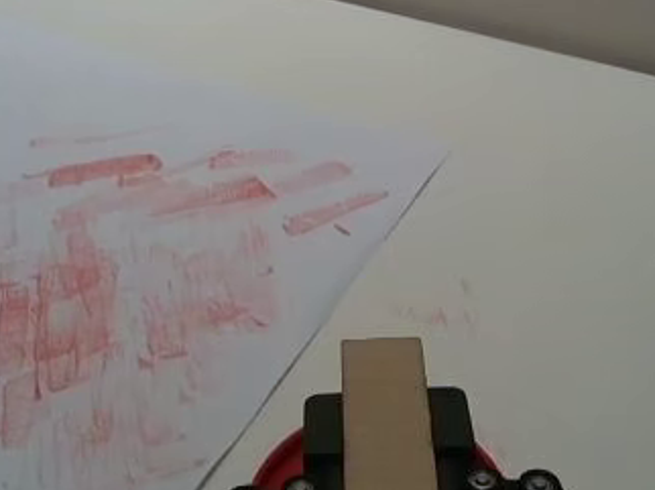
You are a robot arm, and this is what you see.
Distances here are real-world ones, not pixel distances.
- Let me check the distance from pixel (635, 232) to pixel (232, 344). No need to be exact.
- ~15 centimetres
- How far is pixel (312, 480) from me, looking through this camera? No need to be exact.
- ~15 centimetres
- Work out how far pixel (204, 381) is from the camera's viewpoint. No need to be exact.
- ~23 centimetres
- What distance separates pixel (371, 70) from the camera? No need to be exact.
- ~36 centimetres
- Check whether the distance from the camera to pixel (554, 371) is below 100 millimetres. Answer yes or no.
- no
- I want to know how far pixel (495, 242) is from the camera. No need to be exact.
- ~28 centimetres
